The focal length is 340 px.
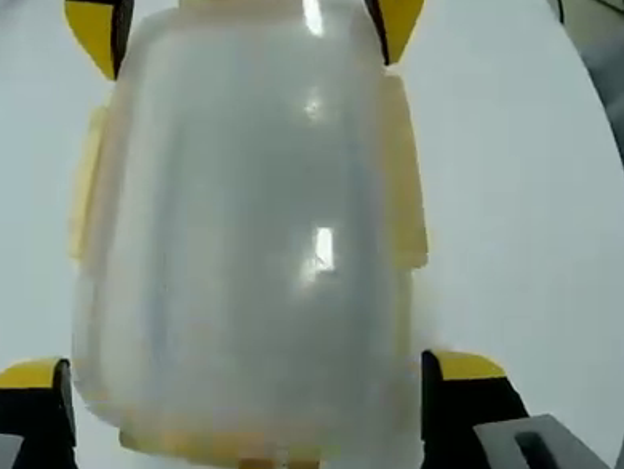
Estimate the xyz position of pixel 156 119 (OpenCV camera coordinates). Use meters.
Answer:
(-0.072, -0.054, 0.140)

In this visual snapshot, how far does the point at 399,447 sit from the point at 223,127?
0.18 m

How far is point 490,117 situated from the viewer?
184mm

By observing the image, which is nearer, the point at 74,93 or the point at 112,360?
the point at 112,360

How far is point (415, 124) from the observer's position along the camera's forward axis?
0.601 ft

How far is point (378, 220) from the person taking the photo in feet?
0.44

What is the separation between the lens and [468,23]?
20.0cm

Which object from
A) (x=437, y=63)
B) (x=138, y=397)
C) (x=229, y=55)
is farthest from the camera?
(x=437, y=63)

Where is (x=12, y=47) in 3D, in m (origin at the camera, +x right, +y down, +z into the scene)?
(-0.318, -0.202, 0.217)

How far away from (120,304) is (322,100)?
12.7 cm

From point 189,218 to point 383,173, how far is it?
3.25 inches

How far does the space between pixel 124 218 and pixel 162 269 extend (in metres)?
0.03

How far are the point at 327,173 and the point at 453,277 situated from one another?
0.09 m

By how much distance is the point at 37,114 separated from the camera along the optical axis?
193mm

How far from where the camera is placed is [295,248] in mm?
134

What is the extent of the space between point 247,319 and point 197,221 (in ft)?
0.15

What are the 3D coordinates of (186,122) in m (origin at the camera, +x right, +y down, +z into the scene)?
(-0.056, -0.051, 0.141)

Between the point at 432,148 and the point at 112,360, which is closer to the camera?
the point at 112,360

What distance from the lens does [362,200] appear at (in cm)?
13.6

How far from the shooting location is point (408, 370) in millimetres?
155

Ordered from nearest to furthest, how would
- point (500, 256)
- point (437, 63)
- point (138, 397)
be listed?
point (138, 397) < point (500, 256) < point (437, 63)

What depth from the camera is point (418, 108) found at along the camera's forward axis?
185mm

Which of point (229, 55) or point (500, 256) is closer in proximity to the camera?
point (229, 55)
